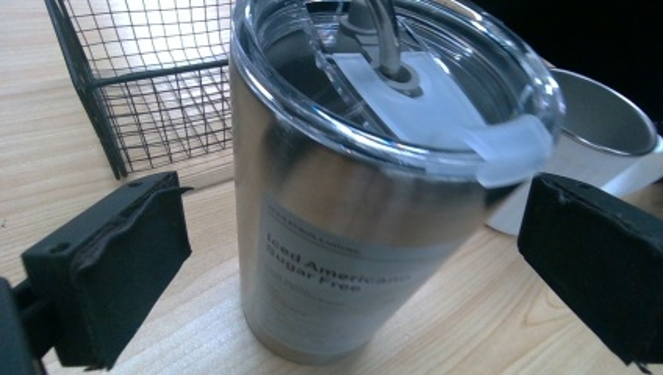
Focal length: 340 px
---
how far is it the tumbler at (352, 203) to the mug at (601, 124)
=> Roughly 10.3 inches.
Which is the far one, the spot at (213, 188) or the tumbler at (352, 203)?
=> The spot at (213, 188).
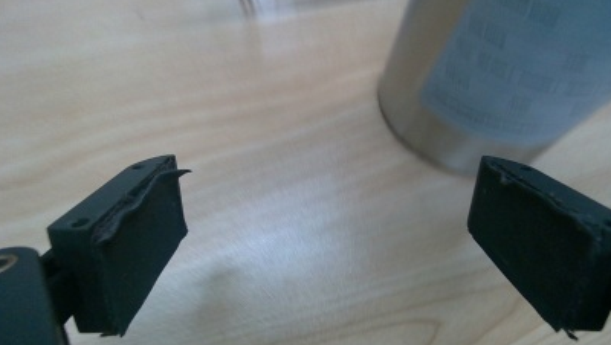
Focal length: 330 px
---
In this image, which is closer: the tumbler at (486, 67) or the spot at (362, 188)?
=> The tumbler at (486, 67).
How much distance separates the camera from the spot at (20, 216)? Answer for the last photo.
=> Roughly 5.2 inches.
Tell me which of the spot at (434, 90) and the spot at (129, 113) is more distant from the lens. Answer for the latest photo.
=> The spot at (129, 113).
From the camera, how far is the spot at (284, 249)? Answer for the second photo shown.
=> Roughly 5.1 inches.
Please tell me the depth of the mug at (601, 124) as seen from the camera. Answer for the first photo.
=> Roughly 9.6 inches.
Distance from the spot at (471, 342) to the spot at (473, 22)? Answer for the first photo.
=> Roughly 7.4 inches.
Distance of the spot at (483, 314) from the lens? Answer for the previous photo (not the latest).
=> Roughly 8.8 inches.
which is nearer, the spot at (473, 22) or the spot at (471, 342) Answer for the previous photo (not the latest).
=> The spot at (473, 22).
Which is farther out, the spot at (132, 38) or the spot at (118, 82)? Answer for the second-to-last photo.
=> The spot at (132, 38).
